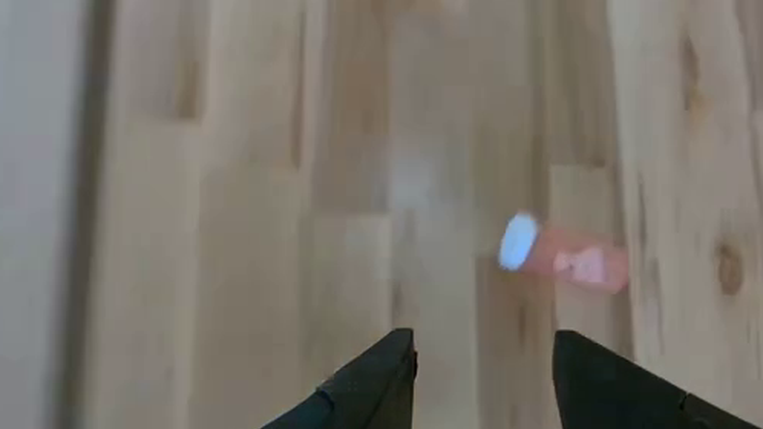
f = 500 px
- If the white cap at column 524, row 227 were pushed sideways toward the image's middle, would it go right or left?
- Left.
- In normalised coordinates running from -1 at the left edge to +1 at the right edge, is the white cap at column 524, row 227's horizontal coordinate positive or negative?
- Positive.
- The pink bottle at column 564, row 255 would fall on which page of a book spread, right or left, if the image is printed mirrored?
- Left.
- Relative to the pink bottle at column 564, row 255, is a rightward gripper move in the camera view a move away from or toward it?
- Toward.
